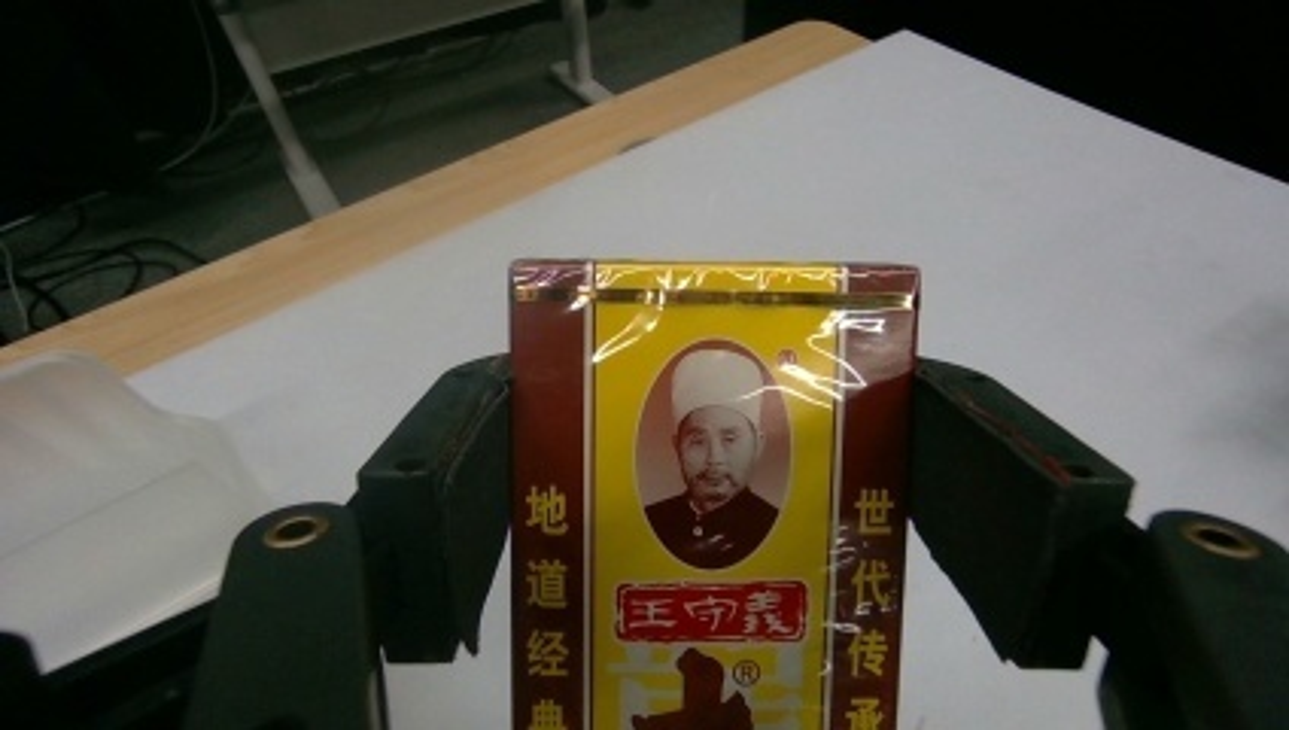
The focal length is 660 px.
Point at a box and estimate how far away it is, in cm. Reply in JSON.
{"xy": [712, 375], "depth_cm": 9.0}
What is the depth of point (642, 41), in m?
1.973
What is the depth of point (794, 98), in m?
0.461
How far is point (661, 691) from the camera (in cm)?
9.2
